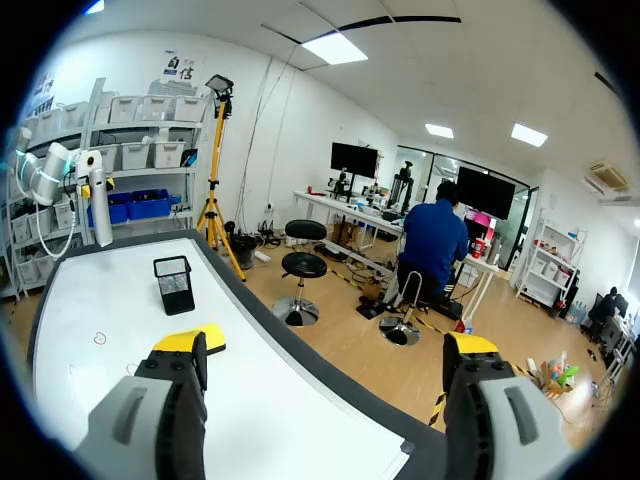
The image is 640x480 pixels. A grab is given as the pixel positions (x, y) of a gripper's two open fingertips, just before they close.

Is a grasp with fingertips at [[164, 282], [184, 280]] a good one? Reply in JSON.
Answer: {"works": false, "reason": "slips"}

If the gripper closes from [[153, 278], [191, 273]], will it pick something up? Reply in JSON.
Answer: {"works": true}

